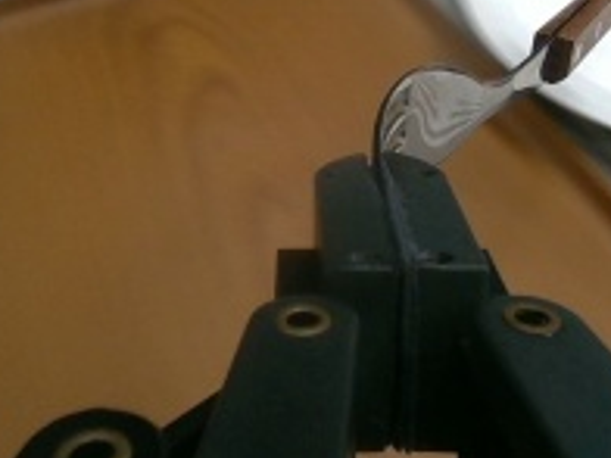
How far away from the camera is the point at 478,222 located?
267mm

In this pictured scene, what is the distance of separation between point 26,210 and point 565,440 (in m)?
0.258

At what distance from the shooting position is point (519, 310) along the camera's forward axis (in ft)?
0.246

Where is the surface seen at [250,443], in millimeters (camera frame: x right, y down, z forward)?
(-4, 17, 57)

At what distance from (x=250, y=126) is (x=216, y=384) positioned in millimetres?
119

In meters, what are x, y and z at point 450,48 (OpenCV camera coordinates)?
(0.071, -0.089, 0.325)

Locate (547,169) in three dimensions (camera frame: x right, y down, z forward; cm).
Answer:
(10.1, -2.5, 28.0)

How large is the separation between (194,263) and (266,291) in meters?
0.030

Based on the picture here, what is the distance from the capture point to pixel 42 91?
1.033ft

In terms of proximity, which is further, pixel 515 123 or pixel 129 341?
pixel 515 123

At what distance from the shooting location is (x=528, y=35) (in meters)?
0.301

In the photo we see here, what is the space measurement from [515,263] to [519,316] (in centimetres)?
19.0

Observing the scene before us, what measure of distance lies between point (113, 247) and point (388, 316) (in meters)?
0.201

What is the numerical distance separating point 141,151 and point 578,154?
0.605 feet

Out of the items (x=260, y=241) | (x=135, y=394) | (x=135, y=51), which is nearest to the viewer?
(x=135, y=394)

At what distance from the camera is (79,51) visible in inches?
13.02

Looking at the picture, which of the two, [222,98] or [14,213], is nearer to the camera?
[14,213]

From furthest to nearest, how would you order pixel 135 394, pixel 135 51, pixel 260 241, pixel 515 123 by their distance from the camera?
pixel 135 51
pixel 515 123
pixel 260 241
pixel 135 394

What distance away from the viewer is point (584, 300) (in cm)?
24.6

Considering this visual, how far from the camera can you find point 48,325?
0.246 metres

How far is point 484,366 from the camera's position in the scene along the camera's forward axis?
7.1 centimetres

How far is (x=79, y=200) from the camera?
278mm

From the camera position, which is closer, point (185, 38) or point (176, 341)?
point (176, 341)
